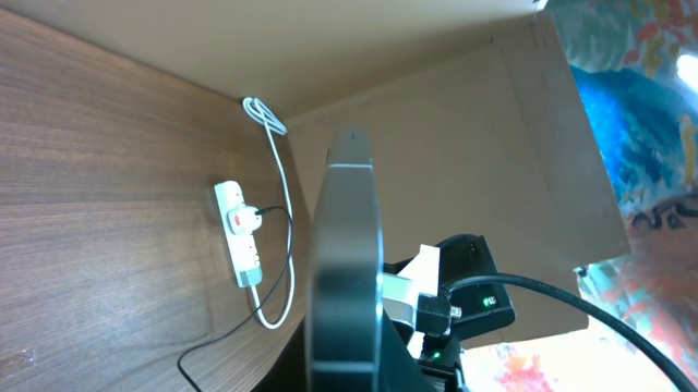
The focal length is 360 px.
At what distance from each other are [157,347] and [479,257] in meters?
0.433

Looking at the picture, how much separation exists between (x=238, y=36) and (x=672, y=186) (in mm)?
2419

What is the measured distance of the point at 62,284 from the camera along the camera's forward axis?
0.373 metres

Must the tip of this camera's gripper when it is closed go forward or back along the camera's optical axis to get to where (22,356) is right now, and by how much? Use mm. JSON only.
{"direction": "forward", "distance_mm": 231}

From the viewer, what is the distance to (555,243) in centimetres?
87.4

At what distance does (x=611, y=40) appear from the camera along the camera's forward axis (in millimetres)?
2030

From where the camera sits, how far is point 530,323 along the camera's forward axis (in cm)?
89.5

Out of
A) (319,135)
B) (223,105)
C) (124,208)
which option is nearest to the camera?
(124,208)

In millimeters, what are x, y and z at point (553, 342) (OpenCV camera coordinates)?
(1262, 904, 2166)

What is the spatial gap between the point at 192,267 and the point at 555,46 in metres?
0.961

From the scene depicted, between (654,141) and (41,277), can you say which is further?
(654,141)

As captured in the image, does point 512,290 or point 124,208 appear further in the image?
point 512,290

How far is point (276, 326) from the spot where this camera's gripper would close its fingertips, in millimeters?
690

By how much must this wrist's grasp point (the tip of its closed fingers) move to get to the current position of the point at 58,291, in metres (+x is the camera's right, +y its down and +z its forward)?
(-0.306, 0.066, 0.273)

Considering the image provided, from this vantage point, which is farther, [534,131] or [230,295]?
[534,131]

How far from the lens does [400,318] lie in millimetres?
155

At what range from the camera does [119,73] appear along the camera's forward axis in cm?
52.4

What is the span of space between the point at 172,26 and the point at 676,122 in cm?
251.8

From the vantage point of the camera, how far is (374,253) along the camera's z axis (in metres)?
0.059

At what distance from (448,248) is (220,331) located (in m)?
0.465

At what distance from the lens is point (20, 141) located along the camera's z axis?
14.68 inches

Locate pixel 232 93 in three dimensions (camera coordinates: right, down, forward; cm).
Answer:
(-26.5, -23.5, 79.8)

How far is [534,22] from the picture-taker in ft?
2.925

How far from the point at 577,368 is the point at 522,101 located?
202.2 cm

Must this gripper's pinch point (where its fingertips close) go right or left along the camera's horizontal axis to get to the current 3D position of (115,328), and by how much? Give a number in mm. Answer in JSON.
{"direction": "left", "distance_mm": 276}

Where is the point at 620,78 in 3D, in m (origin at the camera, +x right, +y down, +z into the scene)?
(1.555, -0.678, 2.008)

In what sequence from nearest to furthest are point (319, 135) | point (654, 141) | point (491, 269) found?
point (491, 269) → point (319, 135) → point (654, 141)
